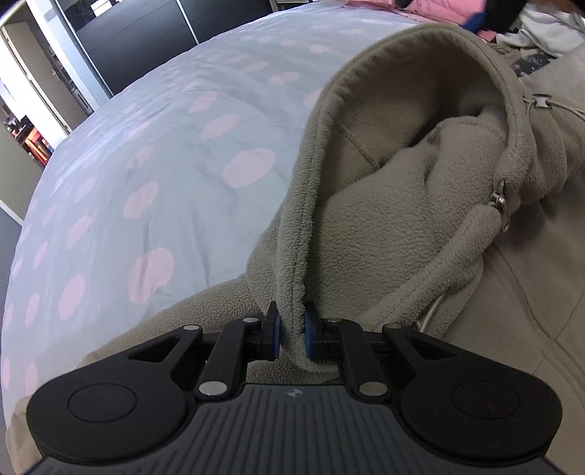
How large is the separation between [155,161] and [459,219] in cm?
45.2

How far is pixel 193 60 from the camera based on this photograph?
76.4 cm

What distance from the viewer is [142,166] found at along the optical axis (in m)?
0.42

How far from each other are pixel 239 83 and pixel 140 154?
0.835 ft

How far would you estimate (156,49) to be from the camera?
1441mm

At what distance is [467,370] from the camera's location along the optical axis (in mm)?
60

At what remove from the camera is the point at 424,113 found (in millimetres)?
186

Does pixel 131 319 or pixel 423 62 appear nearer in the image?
pixel 423 62

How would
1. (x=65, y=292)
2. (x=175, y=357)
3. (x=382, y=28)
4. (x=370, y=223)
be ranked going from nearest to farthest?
(x=175, y=357) < (x=370, y=223) < (x=65, y=292) < (x=382, y=28)

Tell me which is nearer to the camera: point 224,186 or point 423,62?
point 423,62

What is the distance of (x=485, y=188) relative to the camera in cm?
12.8

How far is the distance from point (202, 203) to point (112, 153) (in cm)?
40.1

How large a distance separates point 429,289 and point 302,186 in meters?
0.09

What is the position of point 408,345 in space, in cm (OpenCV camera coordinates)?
(3.7, 3.3, 8.0)

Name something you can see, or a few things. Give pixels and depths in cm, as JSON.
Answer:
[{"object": "fleece hoodie", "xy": [402, 219], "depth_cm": 14.5}]

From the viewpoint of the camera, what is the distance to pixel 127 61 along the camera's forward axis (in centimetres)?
138.8

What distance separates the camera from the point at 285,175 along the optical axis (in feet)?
1.01

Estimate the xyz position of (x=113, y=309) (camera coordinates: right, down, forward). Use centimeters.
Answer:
(-21.5, 7.7, 26.5)
